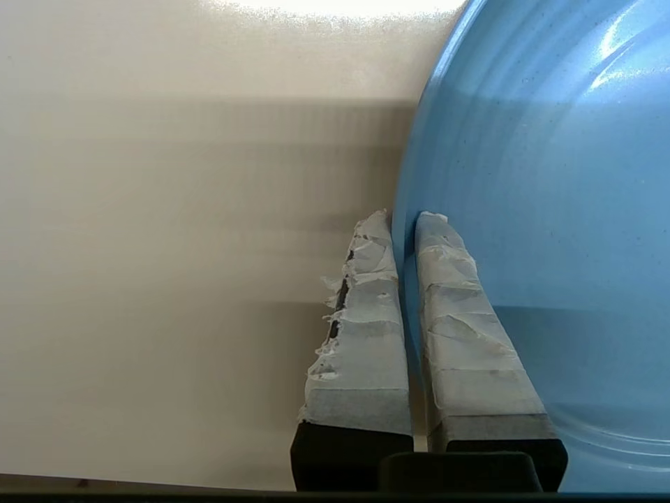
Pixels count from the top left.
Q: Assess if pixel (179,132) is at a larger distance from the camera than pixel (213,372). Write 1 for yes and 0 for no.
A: 0
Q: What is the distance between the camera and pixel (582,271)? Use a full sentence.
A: In camera coordinates, pixel (582,271) has a depth of 5.9 inches.
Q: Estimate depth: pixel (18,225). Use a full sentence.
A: Measured from the camera, pixel (18,225) is 5.8 inches away.
